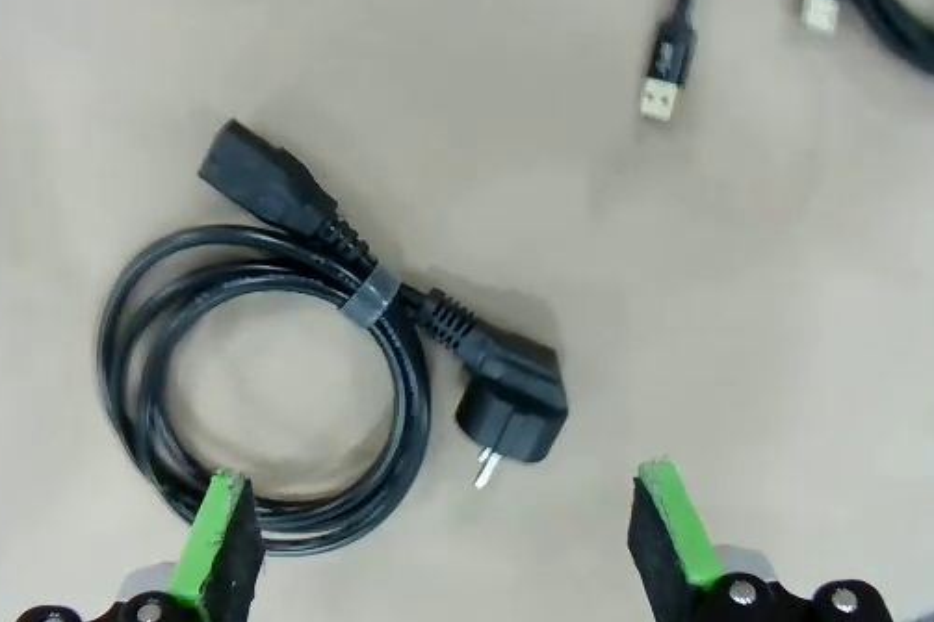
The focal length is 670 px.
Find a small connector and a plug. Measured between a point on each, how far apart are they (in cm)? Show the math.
Small connector: at (673, 54), depth ≈ 20.9 cm
Plug: at (251, 171), depth ≈ 20.2 cm
Offset in the image plane ≈ 14.5 cm
Depth offset = 20.9 - 20.2 = 0.7 cm
Total distance = √(offset in the image plane² + depth offset²) = √(14.5² + 0.7²) = 14.5 cm
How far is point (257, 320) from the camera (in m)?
0.236
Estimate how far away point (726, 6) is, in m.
0.212
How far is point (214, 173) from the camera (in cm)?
20.3
